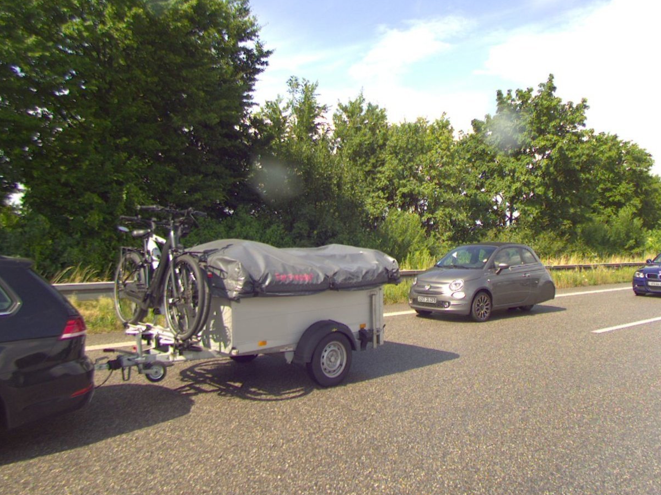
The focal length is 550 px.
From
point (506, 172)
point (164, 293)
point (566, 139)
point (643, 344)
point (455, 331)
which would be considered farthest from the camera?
point (506, 172)

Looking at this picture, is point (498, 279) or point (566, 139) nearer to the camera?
point (498, 279)

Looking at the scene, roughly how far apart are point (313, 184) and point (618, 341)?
35.6ft

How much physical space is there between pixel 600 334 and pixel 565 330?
57 cm

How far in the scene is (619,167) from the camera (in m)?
38.9

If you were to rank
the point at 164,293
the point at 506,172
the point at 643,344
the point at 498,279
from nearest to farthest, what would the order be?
the point at 164,293
the point at 643,344
the point at 498,279
the point at 506,172

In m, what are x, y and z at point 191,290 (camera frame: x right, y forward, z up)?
(-1.32, 5.22, -0.40)

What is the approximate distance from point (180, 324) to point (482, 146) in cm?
2447

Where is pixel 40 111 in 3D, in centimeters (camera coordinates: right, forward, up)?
(-743, 1407, 336)

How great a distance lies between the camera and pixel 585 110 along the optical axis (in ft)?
80.0

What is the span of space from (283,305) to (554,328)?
5.86 m

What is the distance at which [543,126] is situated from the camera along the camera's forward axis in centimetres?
2674

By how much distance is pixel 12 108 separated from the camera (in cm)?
1182

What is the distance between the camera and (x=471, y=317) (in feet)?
35.1

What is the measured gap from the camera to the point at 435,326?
9681 mm

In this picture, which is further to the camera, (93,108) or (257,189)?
(257,189)

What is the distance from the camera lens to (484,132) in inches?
1157

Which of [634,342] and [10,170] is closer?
[634,342]

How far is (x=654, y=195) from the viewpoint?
48420 mm

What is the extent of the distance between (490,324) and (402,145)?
14.7 meters

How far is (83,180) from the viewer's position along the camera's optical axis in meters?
12.8

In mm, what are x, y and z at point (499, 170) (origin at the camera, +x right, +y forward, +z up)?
(8302, 26804, 3650)

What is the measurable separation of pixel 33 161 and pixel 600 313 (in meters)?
12.7
